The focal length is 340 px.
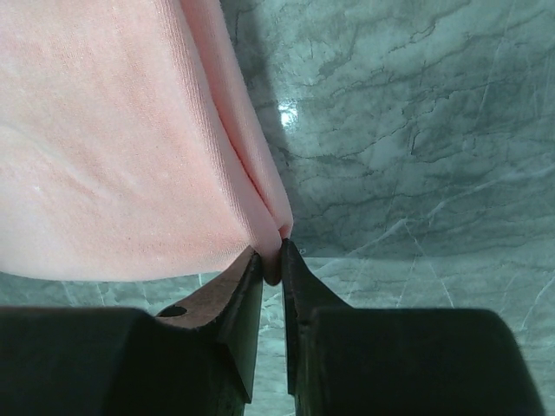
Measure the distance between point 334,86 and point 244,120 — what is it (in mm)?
30

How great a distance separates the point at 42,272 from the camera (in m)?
0.21

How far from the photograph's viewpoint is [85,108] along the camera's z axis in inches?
4.73

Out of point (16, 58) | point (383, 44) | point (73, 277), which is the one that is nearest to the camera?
point (383, 44)

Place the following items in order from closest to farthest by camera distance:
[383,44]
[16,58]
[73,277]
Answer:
1. [383,44]
2. [16,58]
3. [73,277]

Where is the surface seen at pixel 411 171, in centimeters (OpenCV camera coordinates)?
(4.2, -1.2, 11.4)

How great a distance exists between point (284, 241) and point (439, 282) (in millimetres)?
66

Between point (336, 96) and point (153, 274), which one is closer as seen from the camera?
point (336, 96)

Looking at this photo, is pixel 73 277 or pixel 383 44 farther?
pixel 73 277

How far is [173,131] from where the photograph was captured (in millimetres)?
116

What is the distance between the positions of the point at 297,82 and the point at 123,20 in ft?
0.18

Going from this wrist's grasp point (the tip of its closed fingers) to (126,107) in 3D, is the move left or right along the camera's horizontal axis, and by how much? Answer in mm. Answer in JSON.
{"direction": "left", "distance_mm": 49}

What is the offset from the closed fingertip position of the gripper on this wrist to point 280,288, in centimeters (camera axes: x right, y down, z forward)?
(0.3, 2.2, 2.0)

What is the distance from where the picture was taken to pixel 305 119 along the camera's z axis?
0.11 m

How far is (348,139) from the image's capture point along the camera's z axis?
0.11 m

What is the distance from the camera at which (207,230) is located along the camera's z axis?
0.467ft

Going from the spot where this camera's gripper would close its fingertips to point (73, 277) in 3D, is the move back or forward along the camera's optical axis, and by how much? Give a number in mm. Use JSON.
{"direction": "forward", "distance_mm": 48}

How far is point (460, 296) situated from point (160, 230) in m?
0.13

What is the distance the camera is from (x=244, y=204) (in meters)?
0.12

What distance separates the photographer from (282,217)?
13.2cm

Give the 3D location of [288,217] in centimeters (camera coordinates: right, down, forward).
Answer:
(0.2, 0.5, 13.4)

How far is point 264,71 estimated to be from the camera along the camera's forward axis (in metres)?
0.11

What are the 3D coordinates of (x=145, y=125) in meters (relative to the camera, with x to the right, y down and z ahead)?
(-0.048, -0.028, 0.118)

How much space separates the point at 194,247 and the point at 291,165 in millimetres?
60

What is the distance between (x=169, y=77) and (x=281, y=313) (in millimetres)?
129

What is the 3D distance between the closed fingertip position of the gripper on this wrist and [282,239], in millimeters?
9

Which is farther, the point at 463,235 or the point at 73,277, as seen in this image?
the point at 73,277
